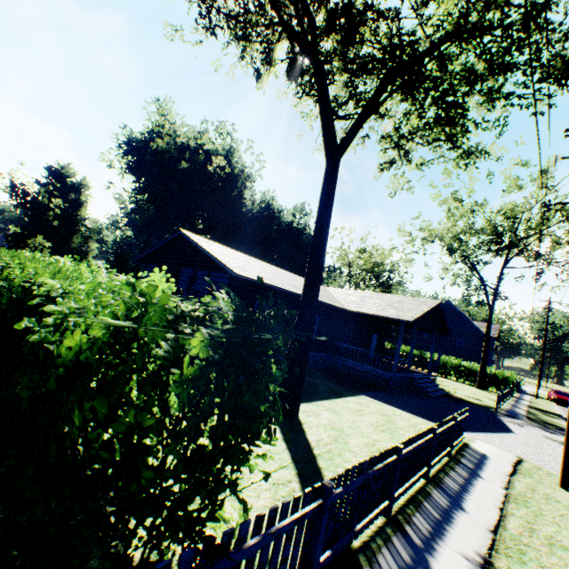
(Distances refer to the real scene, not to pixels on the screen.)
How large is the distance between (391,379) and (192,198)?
38759 millimetres

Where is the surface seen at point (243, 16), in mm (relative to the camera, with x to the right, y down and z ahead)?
(-1936, -12550, 13320)

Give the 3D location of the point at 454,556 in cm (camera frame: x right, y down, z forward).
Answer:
(268, 430, 448)

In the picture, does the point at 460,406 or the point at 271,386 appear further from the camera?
the point at 460,406

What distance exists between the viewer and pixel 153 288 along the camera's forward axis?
7.30 ft

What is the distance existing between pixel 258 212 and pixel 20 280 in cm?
4790

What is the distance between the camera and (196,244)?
1551cm

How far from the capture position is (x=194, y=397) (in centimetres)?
217

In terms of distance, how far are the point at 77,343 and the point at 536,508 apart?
9.98 m

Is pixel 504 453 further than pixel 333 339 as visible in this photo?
No

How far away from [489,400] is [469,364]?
35.3 ft

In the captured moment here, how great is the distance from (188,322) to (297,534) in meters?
2.70

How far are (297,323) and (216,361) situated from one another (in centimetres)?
736

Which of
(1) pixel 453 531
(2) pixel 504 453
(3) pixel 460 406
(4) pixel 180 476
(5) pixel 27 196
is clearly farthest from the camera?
(5) pixel 27 196

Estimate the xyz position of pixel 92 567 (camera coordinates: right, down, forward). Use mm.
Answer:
(-2146, 3157, 3172)

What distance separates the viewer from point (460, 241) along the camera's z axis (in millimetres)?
32250

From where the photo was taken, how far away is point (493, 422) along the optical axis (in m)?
15.3

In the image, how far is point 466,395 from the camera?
23.6m

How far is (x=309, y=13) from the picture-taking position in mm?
12258

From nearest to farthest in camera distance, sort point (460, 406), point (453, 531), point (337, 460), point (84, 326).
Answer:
point (84, 326) < point (453, 531) < point (337, 460) < point (460, 406)

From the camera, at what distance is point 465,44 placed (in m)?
12.2

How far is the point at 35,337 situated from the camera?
244 cm

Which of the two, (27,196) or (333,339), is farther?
(27,196)
